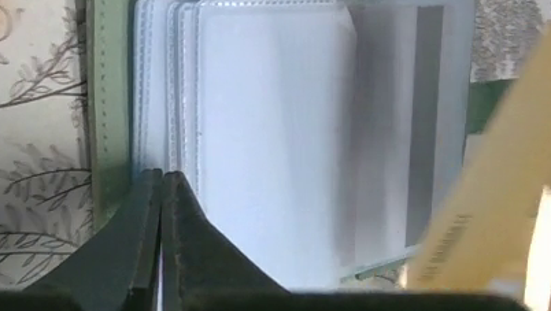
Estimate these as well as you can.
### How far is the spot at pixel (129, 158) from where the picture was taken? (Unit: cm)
about 14.6cm

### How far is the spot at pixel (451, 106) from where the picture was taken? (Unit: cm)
about 23.5cm

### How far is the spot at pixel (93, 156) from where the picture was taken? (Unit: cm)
about 13.9cm

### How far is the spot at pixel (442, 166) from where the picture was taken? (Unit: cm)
about 23.9cm

